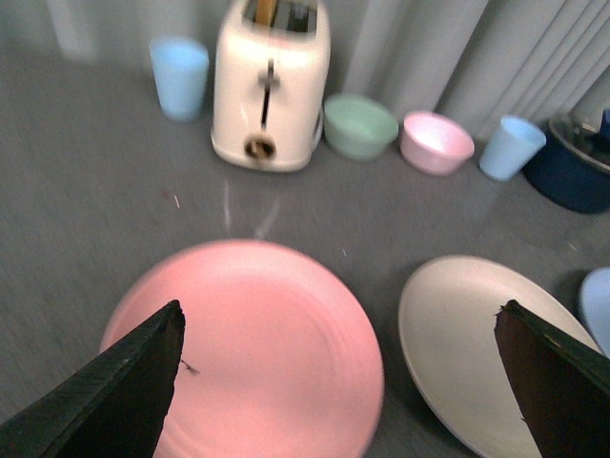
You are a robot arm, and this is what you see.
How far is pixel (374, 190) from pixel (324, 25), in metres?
Around 0.225 metres
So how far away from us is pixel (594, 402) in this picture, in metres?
Around 0.071 metres
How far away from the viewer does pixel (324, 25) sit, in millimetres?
Around 482 millimetres
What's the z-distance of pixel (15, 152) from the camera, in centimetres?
Around 44.4 centimetres
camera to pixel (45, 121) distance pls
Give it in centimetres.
Around 49.2 centimetres
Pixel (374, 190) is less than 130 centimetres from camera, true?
Yes
